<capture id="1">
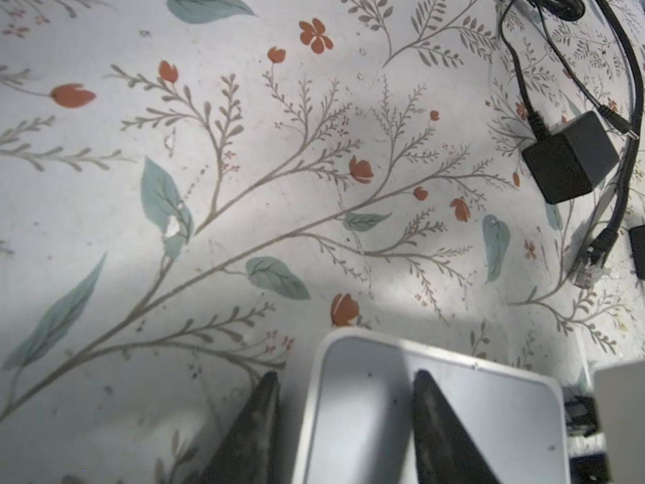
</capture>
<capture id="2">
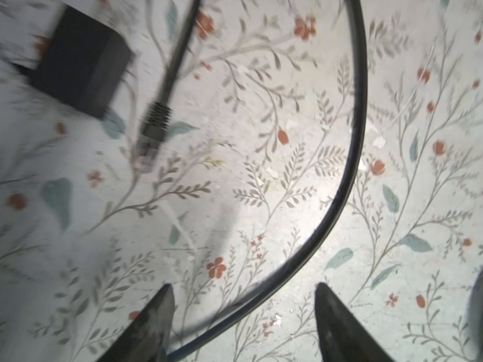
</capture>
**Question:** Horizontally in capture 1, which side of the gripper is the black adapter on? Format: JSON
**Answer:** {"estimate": "right"}

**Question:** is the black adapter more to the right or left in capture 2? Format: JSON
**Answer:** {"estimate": "left"}

